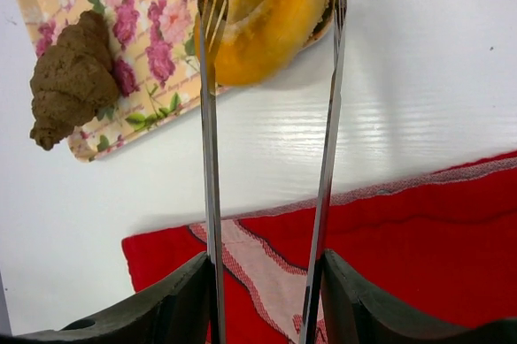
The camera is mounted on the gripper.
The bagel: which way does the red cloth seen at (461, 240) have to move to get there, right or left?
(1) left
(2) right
(1) left
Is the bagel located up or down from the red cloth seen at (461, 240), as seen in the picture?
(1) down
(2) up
(2) up
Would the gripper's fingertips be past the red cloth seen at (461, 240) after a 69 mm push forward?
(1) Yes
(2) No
(1) Yes
